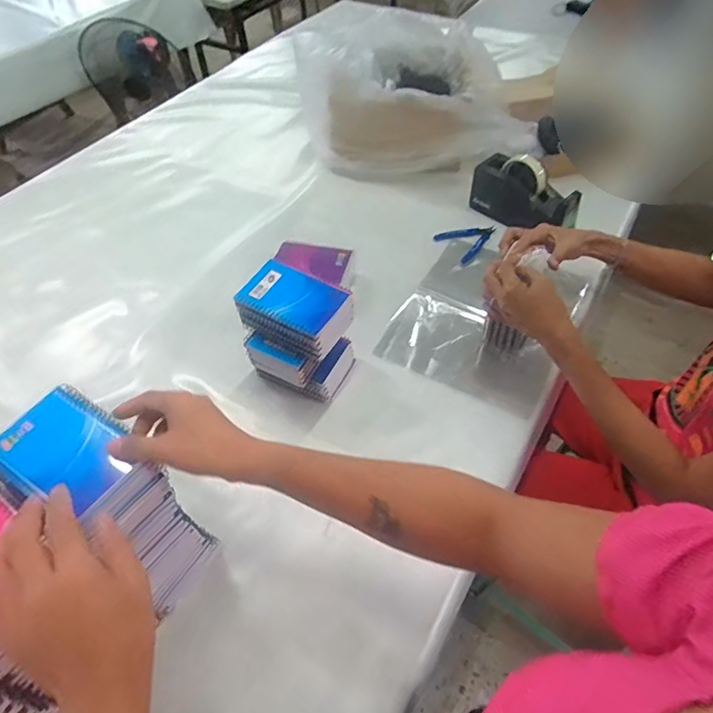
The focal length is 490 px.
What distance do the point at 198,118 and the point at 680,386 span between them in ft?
4.28

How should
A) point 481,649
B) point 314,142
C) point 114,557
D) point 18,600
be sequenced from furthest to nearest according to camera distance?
point 481,649, point 314,142, point 114,557, point 18,600

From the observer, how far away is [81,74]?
6.635 feet

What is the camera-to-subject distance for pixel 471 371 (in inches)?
34.55

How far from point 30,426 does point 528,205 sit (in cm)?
88.0

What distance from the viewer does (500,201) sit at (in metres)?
0.99

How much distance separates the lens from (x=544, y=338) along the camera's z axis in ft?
2.18

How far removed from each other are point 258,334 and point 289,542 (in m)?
0.28

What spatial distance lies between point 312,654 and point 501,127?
98.6 centimetres

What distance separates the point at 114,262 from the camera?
3.660 feet

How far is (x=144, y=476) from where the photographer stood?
0.45 metres

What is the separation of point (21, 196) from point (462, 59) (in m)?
1.09

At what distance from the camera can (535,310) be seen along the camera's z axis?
0.67 metres

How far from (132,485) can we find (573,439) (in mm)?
818

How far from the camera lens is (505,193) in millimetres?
967

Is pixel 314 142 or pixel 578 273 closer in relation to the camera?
pixel 578 273

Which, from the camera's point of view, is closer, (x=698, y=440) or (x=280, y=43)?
(x=698, y=440)

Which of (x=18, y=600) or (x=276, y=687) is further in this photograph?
(x=276, y=687)

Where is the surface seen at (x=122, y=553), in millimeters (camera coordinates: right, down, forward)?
(-172, 145, 363)

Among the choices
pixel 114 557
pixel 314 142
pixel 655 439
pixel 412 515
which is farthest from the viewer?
pixel 314 142

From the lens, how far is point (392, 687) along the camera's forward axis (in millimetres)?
525

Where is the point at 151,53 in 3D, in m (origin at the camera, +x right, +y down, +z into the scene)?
(-0.807, -1.194, 1.943)

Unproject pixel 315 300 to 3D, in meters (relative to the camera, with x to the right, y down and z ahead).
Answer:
(-0.054, -0.072, 0.642)
